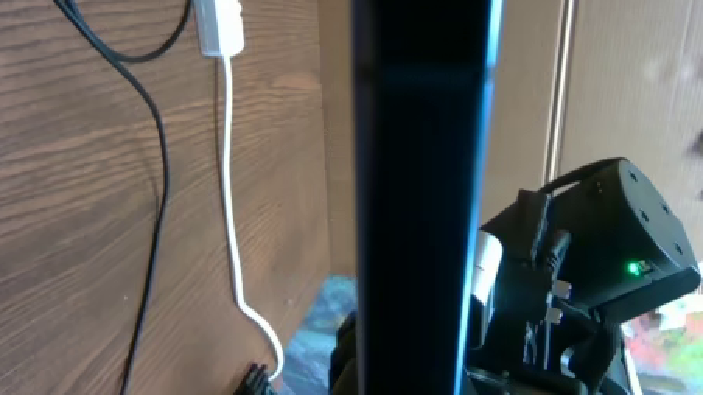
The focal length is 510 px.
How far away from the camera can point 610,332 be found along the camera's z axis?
0.837ft

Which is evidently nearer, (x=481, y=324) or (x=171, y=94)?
(x=481, y=324)

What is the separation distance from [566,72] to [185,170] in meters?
0.671

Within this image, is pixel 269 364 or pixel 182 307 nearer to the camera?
pixel 182 307

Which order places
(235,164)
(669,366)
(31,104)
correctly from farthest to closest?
(669,366) → (235,164) → (31,104)

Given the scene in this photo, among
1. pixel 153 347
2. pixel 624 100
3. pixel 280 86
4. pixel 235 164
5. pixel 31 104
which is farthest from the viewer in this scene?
pixel 624 100

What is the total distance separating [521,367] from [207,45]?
1.509 feet

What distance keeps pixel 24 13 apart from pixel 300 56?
1.741 feet

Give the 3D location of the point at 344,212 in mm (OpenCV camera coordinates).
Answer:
(-13, 31, 1047)

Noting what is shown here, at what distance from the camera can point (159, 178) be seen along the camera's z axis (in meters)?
0.475

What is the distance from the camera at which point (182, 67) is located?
50.4 centimetres

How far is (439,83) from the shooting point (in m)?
0.045

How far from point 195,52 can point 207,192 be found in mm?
146

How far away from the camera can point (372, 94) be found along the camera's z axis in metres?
0.046

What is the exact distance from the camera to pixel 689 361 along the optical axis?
985mm

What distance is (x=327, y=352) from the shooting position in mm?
1114

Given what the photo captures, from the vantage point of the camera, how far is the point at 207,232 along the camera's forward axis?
565 millimetres

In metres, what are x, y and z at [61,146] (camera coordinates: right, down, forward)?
(-0.200, -0.035, 0.361)

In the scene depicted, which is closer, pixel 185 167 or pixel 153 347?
pixel 153 347

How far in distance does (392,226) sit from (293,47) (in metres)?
0.789

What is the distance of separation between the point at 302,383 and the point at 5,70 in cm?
84.8

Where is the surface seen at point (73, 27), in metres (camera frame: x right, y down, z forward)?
(-0.195, -0.120, 0.367)

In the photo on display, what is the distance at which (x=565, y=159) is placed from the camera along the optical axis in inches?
35.88
